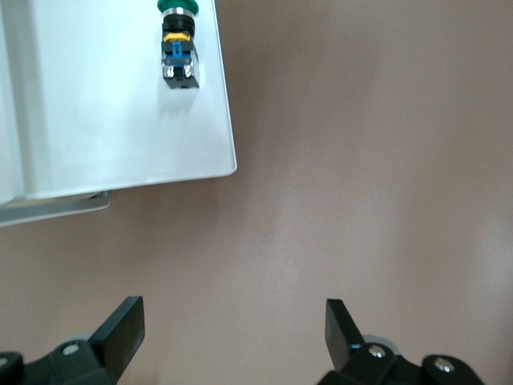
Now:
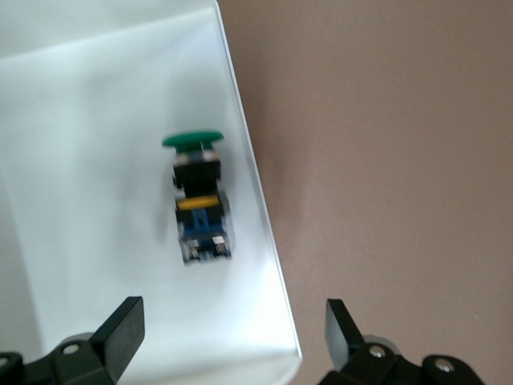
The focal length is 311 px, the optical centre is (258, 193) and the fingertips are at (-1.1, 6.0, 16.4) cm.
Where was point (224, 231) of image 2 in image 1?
[192, 60]
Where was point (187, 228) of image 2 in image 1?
[168, 55]
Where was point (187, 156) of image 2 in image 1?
[173, 11]
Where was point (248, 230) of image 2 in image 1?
[208, 74]
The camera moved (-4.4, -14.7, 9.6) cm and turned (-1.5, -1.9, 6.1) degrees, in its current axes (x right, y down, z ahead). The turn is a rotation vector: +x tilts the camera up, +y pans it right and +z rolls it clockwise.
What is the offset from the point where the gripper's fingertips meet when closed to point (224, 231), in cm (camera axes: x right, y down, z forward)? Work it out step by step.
Same point in image 1: (192, 60)
Lens distortion: small
With the camera's turn undone = (192, 60) rotated by (1.5, 1.9, -6.1) degrees = (188, 59)
Disparity in y = 59 − 231 = -172 px
Pixels from centre = 59 − 193 = -134 px
Depth = (focal length × move down − pixels from centre × move ahead) ÷ disparity = (311 × (-14.7) − (-134) × 9.6) ÷ (-172) = (-4571.7 − (-1286.4)) ÷ (-172) = -3285.3 ÷ (-172) = 19.1 cm
Right of the camera = (x − centre x) × depth ÷ focal length = (224 − 258) × 19.1 ÷ 311 = -2.1 cm
Down from the camera = (y − centre y) × depth ÷ focal length = (231 − 193) × 19.1 ÷ 311 = 2.3 cm
Offset = (right, down, depth) − fingertips = (-2.1, 2.3, 19.1) − (-1.1, 6.0, 16.4) = (-1.0, -3.7, 2.7) cm
Between the fingers? no
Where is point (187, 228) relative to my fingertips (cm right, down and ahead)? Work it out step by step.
Same point in image 1: (168, 55)
Lens distortion: small
With the camera's turn undone = (168, 55) rotated by (1.5, 1.9, -6.1) degrees = (164, 56)
Disparity in y = 56 − 228 = -172 px
Pixels from centre = 56 − 193 = -137 px
Depth = (focal length × move down − pixels from centre × move ahead) ÷ disparity = (311 × (-14.7) − (-137) × 9.6) ÷ (-172) = (-4571.7 − (-1315.2)) ÷ (-172) = -3256.5 ÷ (-172) = 18.9 cm
Right of the camera = (x − centre x) × depth ÷ focal length = (187 − 258) × 18.9 ÷ 311 = -4.3 cm
Down from the camera = (y − centre y) × depth ÷ focal length = (228 − 193) × 18.9 ÷ 311 = 2.1 cm
Offset = (right, down, depth) − fingertips = (-4.3, 2.1, 18.9) − (-1.1, 6.0, 16.4) = (-3.2, -3.9, 2.5) cm
Between the fingers? no
